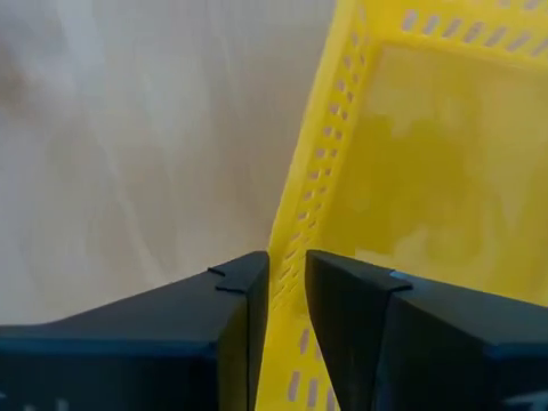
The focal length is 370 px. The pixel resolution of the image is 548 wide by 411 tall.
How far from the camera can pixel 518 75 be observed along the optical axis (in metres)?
0.14

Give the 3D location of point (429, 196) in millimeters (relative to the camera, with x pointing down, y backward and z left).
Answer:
(-3, -148, -60)

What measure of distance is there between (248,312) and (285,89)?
0.11 m

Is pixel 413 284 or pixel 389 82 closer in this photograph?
pixel 413 284

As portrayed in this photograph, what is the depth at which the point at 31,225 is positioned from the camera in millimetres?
140

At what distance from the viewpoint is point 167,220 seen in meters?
0.15

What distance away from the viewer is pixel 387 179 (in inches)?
5.85

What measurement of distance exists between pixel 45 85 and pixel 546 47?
0.583ft

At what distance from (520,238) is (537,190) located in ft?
0.06

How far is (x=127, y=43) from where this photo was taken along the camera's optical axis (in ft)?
0.44

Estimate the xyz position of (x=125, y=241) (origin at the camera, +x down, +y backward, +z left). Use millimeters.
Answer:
(15, -148, 61)

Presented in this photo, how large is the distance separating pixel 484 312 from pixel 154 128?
0.408ft

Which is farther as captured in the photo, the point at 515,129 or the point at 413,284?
the point at 515,129

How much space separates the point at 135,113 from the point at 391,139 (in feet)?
0.33

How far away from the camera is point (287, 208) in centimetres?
10.3

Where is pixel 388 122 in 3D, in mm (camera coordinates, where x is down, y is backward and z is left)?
(-32, -146, -44)

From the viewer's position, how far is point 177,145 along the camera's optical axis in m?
0.14

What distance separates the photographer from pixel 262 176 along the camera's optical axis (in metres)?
0.15

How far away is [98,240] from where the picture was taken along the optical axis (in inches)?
5.73

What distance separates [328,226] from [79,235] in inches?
3.98
